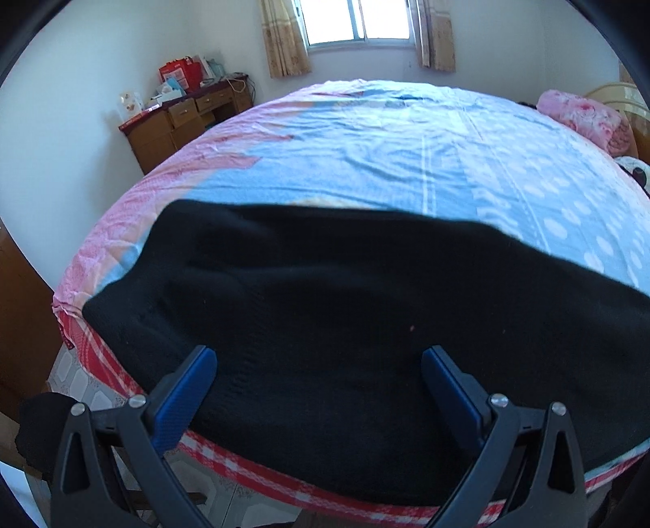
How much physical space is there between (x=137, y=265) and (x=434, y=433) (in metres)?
0.204

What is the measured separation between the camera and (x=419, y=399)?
93 millimetres

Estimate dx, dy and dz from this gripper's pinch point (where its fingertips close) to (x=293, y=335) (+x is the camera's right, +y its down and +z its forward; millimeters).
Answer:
(-12, -7, -12)

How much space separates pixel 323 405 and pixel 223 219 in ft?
0.429

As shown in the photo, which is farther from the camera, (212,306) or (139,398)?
(212,306)

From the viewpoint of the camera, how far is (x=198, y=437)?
0.096 meters

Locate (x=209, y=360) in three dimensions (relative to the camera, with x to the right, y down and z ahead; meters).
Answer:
(-0.048, 0.036, 0.098)

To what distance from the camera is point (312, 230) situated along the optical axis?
0.153 metres

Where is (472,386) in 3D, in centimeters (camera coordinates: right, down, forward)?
(5.5, 3.9, 6.9)

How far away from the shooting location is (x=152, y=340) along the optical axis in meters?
0.108

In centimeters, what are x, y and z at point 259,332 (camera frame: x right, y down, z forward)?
(-2.9, 2.7, 12.0)

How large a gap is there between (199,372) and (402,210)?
186 millimetres

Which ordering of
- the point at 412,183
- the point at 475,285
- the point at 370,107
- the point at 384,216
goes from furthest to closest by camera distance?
the point at 370,107 → the point at 412,183 → the point at 384,216 → the point at 475,285

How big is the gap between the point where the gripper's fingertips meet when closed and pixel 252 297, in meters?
0.042

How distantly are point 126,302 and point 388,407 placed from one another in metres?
0.158

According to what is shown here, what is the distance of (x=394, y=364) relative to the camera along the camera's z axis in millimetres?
105

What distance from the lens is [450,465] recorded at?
2.83 inches

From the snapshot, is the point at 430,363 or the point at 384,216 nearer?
the point at 430,363

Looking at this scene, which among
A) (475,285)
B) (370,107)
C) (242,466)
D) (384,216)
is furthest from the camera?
(370,107)

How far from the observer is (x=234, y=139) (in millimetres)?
380

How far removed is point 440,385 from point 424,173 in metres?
0.232

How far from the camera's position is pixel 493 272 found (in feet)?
0.393

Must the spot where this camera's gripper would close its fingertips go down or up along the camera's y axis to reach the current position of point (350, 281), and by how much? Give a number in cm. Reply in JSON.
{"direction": "up", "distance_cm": 3.3}

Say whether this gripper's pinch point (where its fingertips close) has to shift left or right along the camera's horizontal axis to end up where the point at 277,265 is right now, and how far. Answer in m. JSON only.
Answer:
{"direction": "left", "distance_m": 0.023}

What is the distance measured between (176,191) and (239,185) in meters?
0.097

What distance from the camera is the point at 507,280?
115 mm
